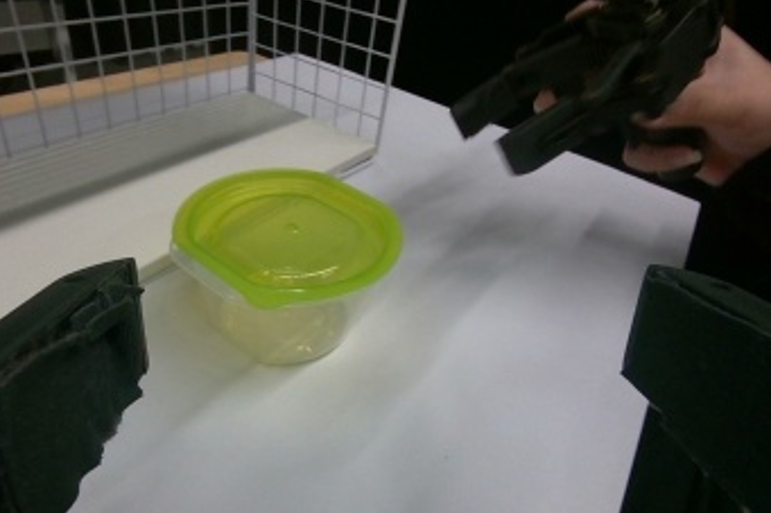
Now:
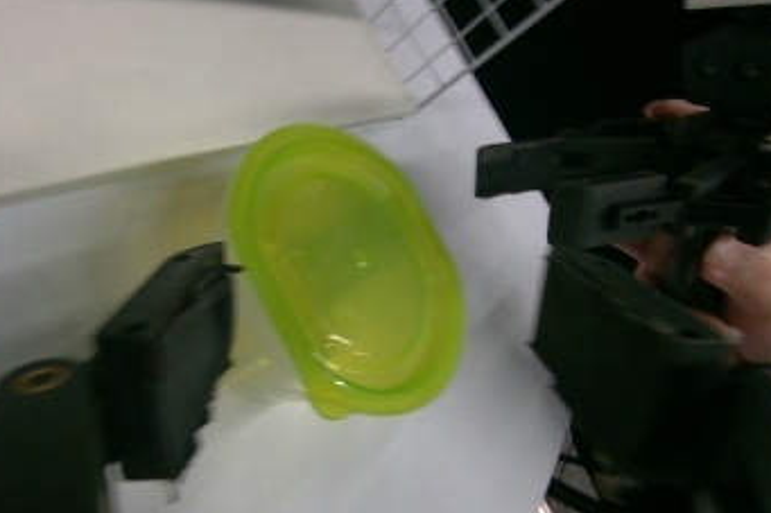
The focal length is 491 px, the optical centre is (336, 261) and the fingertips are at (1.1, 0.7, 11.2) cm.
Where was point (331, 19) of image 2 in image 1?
[282, 129]
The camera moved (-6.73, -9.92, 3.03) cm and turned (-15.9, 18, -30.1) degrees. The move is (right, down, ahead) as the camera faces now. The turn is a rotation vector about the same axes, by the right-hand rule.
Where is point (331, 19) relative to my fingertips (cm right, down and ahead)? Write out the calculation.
Same point in image 1: (282, 129)
Lens distortion: small
Without the rotation = (282, 129) rotated by (15.9, -18, 30.1) degrees = (236, -100)
Shift in y = -100 - 19 = -119 px
Pixels from centre = -100 - 261 = -361 px
Depth = (focal length · move down - pixels from centre · move ahead) / shift = (491 · (-9.92) - (-361) · 3.03) / (-119) = (-4870.72 - (-1093.83)) / (-119) = -3776.89 / (-119) = 31.7 cm
Right of the camera = (x - centre x) · depth / focal length = (331 - 336) · 31.7 / 491 = -0.3 cm
Down from the camera = (y - centre y) · depth / focal length = (19 - 261) · 31.7 / 491 = -15.6 cm
Offset = (right, down, depth) - fingertips = (-0.3, -15.6, 31.7) - (1.1, 0.7, 11.2) = (-1.4, -16.3, 20.5) cm
Between the fingers? no
